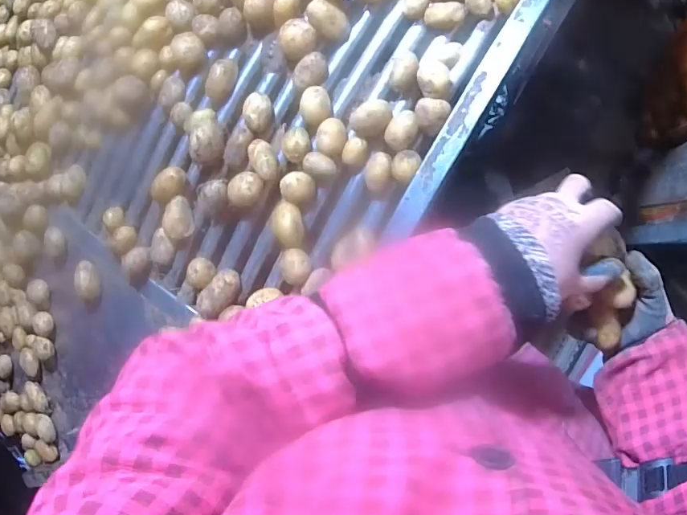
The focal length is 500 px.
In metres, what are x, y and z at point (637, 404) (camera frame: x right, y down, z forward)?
(0.249, 0.130, 0.358)

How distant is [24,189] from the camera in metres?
0.62

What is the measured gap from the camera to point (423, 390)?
310 millimetres

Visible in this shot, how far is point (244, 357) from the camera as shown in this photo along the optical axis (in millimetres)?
298

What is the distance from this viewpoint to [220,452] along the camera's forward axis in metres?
0.25

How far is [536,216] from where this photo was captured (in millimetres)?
330

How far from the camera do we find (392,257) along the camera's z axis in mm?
331

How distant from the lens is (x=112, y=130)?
589 millimetres

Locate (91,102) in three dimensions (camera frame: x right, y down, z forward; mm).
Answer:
(-351, -205, 589)

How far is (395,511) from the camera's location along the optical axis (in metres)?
0.17

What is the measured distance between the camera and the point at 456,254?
0.31 m
